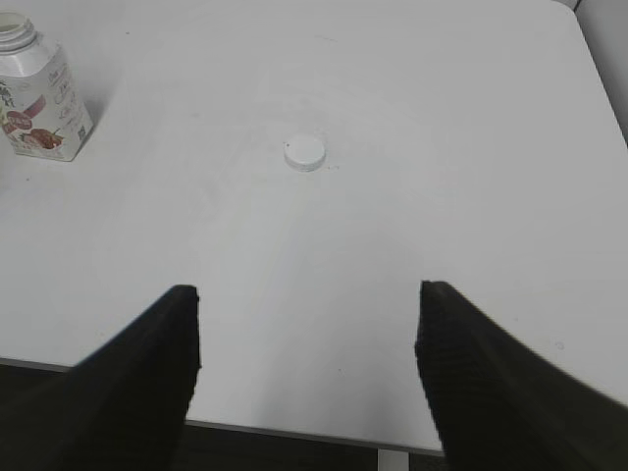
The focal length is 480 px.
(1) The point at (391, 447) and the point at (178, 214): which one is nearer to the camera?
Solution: the point at (391, 447)
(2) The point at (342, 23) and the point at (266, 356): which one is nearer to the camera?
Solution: the point at (266, 356)
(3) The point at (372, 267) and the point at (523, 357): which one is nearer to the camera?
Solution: the point at (523, 357)
